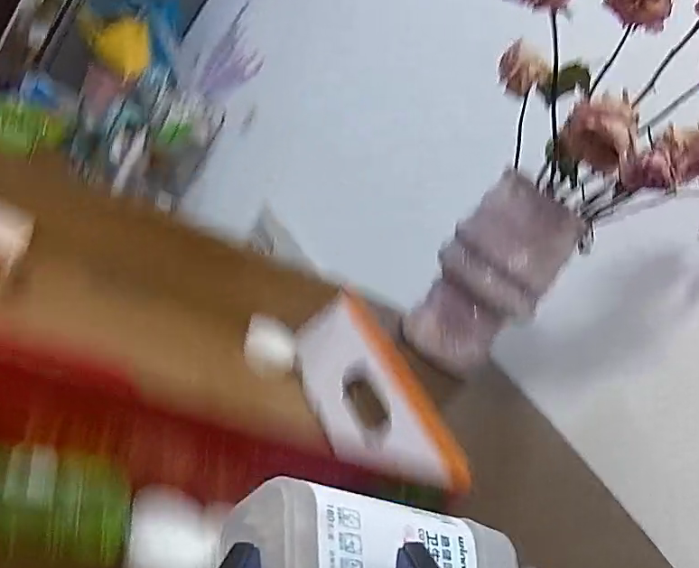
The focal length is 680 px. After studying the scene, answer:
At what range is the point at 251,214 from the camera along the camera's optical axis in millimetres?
1814

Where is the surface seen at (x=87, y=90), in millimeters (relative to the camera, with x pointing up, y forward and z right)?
(864, 2674, -1106)

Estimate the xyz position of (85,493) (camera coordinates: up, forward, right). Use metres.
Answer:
(-0.080, 0.242, -0.104)

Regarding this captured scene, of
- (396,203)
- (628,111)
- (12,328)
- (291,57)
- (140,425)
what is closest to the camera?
(140,425)

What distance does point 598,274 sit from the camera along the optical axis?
919 mm

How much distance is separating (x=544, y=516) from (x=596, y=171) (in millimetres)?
322

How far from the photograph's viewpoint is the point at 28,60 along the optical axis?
3107 millimetres

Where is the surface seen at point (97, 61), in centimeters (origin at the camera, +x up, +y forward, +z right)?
(98.5, 265.2, -105.5)

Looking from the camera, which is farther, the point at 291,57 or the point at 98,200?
the point at 291,57

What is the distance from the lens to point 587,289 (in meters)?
0.926

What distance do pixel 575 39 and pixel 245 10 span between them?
168.4 centimetres

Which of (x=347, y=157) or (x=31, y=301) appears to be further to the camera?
(x=347, y=157)

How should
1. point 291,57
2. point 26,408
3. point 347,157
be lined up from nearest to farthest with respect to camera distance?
point 26,408, point 347,157, point 291,57

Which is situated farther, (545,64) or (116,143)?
(116,143)

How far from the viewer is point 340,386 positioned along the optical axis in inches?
19.07

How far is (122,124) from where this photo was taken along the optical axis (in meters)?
2.246

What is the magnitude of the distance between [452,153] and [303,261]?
0.434 metres

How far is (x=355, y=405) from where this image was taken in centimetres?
46.9

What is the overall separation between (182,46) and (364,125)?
5.585ft

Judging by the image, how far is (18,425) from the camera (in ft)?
0.808

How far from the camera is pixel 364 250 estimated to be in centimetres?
137.8

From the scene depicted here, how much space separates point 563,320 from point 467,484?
62.9cm

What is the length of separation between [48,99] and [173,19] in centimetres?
65.8
